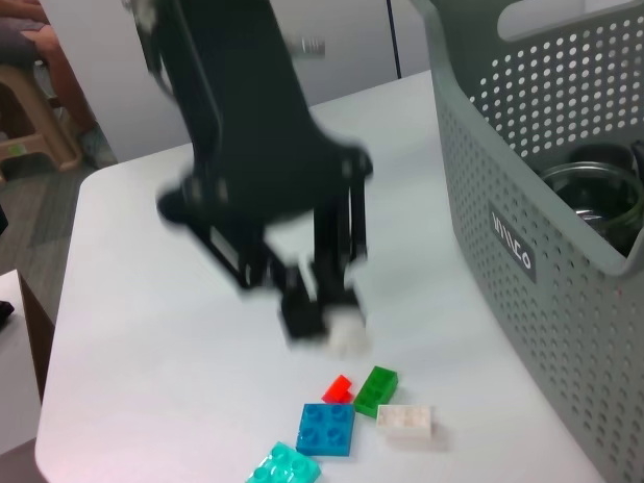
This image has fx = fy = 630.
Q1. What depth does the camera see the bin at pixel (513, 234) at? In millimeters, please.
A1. 323 mm

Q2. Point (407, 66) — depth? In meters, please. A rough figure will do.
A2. 0.82 m

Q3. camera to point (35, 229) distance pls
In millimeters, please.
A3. 2121 mm

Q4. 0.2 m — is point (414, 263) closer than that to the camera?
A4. no

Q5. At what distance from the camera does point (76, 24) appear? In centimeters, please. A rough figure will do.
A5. 72 cm

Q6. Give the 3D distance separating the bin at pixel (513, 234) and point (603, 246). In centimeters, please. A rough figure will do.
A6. 9 cm

